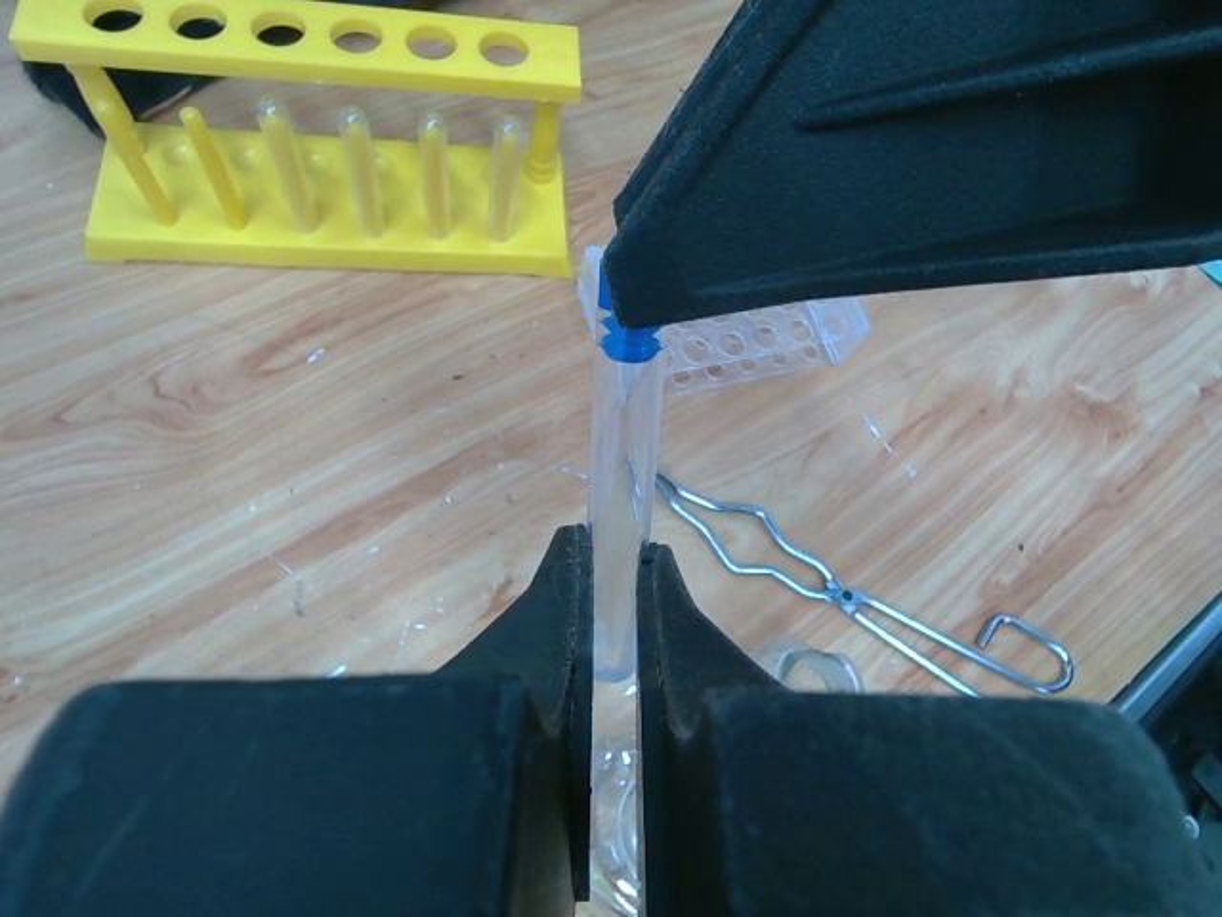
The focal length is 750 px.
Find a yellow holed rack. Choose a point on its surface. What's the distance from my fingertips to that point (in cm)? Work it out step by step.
Where the fingertips would meet: at (618, 558), depth ≈ 14.9 cm
Yellow holed rack: at (193, 191), depth ≈ 36.6 cm
Ahead = object depth - fingertip depth = 36.6 - 14.9 = 21.7 cm
Right of the fingertips ≈ -21.2 cm
Down from the fingertips ≈ -15.4 cm
Distance = √(ahead² + right² + down²) = √(21.7² + (-21.2)² + (-15.4)²) = 34.0 cm
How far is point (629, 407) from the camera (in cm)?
13.2
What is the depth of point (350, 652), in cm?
31.3
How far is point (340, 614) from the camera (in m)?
0.32
